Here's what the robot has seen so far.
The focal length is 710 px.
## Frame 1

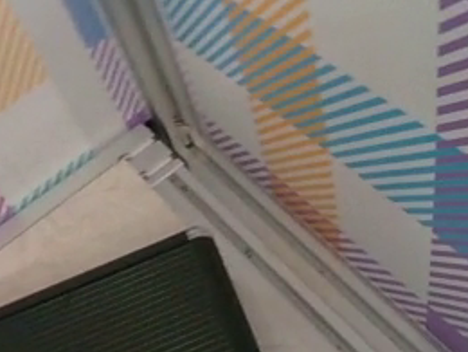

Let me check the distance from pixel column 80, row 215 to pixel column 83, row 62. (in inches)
5.0
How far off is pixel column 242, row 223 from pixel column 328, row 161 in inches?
4.8
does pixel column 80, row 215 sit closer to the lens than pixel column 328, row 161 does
No.
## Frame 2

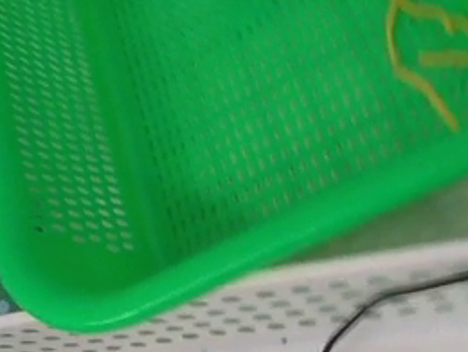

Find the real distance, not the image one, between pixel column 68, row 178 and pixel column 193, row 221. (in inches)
2.8
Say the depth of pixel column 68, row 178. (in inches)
14.4
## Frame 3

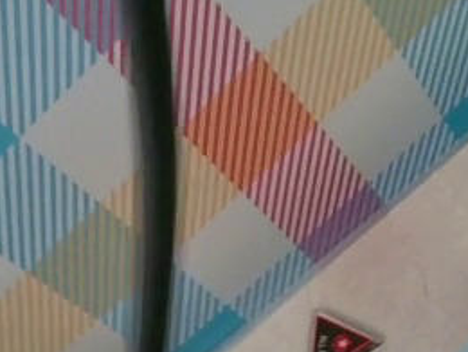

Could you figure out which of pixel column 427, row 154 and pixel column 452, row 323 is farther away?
pixel column 427, row 154
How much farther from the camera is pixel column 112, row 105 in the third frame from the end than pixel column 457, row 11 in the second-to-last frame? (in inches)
10.7
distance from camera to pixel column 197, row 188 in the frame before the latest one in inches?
15.4
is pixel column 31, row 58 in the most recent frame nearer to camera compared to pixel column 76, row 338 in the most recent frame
Yes.
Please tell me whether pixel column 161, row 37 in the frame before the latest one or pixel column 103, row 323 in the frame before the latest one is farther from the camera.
pixel column 161, row 37 in the frame before the latest one
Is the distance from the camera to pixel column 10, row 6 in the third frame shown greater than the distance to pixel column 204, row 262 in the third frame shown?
No.
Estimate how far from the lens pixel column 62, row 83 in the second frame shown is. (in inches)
16.0
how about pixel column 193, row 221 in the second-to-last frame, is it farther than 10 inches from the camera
Yes.
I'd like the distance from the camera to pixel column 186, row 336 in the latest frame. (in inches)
26.5
